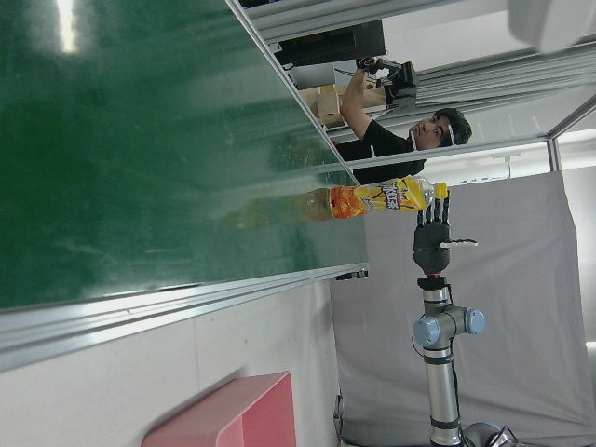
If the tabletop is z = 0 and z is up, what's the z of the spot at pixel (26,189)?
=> 0.0 inches
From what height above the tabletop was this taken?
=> 5.0 inches
